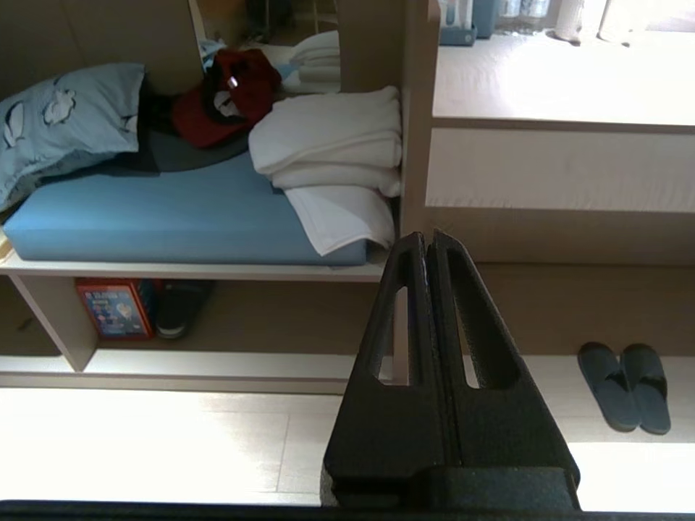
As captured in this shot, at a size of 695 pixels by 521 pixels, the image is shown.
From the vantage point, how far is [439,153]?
0.749 metres

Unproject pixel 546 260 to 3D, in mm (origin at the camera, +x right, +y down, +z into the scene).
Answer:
(666, 0, 1524)

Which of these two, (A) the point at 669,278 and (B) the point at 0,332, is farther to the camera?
(A) the point at 669,278

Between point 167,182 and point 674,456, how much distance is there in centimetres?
131.7

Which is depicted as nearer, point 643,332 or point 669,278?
point 643,332

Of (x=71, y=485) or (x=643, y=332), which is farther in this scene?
(x=643, y=332)

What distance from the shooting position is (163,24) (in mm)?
1137

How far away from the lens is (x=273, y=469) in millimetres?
1086

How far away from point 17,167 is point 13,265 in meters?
0.202

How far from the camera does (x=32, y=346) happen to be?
1.296 meters

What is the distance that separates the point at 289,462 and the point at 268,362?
0.819ft

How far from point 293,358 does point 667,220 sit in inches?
45.64

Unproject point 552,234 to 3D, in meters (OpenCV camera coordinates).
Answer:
(0.653, -0.086, 1.450)

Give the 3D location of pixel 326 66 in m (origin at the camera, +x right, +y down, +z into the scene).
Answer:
(-0.054, -0.525, 1.278)

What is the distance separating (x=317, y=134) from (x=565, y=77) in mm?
473

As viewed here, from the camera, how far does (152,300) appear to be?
1.266m

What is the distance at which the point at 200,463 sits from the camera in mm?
1105

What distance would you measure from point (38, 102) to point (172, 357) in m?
0.647

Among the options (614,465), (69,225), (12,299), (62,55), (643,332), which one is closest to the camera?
(69,225)

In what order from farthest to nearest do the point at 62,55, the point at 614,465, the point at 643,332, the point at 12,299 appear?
the point at 12,299, the point at 643,332, the point at 62,55, the point at 614,465

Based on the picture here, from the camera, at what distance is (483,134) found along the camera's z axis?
28.42 inches

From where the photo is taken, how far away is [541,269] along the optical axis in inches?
58.99

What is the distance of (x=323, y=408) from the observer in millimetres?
1191
